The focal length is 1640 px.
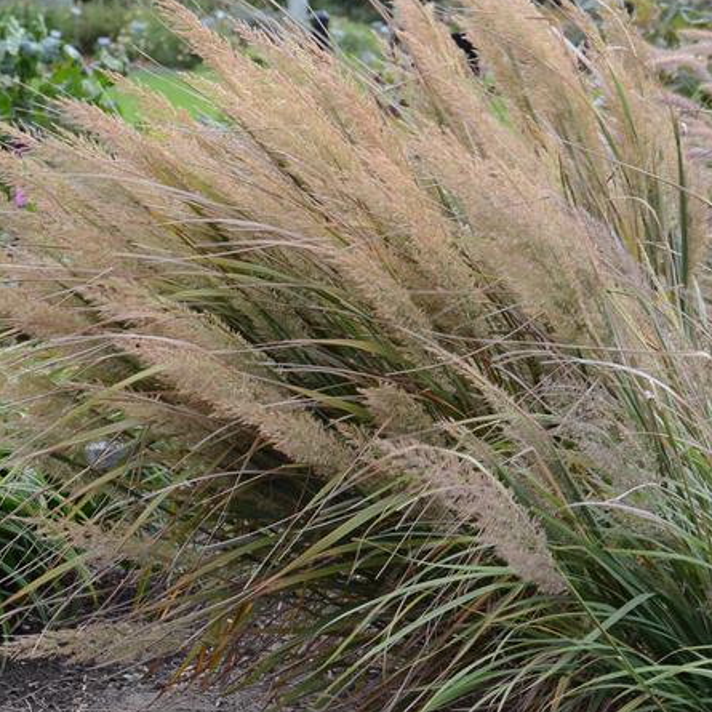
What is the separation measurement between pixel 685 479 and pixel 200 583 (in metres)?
0.83

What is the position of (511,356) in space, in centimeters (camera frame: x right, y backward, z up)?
(21, -218, 0)

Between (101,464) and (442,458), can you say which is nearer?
(442,458)

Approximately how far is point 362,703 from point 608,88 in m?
1.04

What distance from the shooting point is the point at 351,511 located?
242cm

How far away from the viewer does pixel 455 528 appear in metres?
2.18

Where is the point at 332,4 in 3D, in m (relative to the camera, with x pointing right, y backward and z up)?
(-0.28, -19.07, 4.09)

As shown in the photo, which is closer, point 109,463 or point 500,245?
point 500,245

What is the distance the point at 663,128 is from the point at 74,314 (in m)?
0.95

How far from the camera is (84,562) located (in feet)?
8.05

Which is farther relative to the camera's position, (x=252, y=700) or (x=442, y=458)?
(x=252, y=700)

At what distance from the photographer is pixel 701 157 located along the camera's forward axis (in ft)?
11.2

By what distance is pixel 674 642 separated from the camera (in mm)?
2151

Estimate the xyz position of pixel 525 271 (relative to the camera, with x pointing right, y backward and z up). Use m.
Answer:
(0.22, -2.11, 0.11)

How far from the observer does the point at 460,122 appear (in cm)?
269

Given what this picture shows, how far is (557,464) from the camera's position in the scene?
219 centimetres

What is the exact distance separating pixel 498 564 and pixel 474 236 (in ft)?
1.53

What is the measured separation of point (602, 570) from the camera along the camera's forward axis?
86.9 inches

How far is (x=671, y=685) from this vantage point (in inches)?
83.4

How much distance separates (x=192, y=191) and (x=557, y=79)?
0.59 meters

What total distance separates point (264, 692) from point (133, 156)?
907 millimetres
